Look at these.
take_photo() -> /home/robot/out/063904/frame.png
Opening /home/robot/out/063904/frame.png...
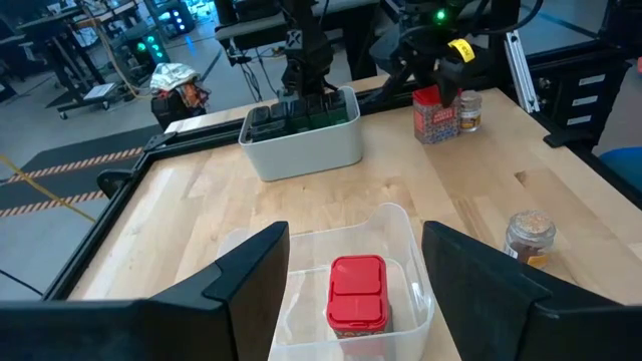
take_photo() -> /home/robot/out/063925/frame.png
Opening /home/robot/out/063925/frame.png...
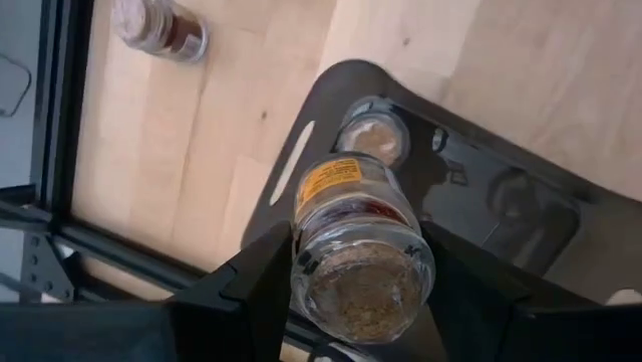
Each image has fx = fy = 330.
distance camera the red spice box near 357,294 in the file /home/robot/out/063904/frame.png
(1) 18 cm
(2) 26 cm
(2)
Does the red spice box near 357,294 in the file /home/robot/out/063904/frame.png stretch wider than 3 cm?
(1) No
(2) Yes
(2)
